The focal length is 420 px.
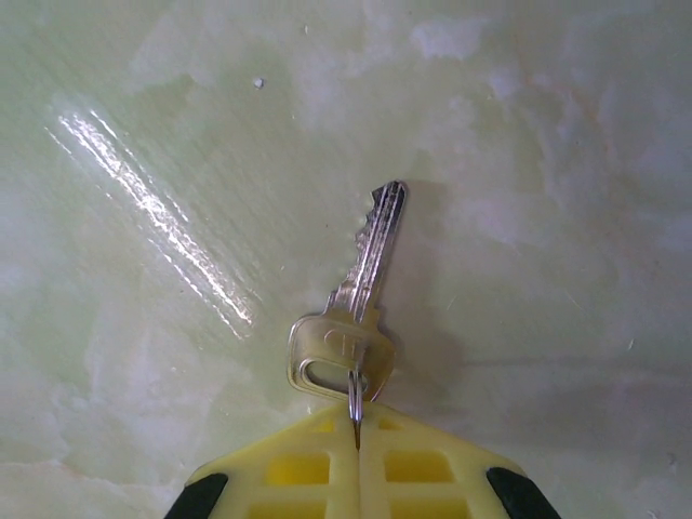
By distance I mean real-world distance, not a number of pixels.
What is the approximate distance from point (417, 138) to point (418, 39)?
1.9cm

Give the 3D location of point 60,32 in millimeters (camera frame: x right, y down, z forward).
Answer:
(-59, -46, 85)

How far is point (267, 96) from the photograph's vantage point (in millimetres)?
87

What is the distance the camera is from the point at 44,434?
106 millimetres

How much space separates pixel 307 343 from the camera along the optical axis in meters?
0.097

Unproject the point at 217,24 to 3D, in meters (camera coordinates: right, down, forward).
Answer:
(-0.026, -0.047, 0.084)

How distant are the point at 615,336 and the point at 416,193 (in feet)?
0.192

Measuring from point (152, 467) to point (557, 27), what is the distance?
0.139m

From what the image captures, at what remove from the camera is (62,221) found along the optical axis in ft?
0.308

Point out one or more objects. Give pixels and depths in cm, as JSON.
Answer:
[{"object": "yellow-headed key", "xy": [366, 265], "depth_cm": 9.5}]

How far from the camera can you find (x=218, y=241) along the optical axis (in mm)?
94

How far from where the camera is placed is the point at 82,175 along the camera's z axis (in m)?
0.091

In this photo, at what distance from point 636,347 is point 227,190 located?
10.1 cm

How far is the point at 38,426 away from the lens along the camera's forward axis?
0.348ft

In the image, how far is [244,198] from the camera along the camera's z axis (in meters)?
0.092

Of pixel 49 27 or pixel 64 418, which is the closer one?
pixel 49 27
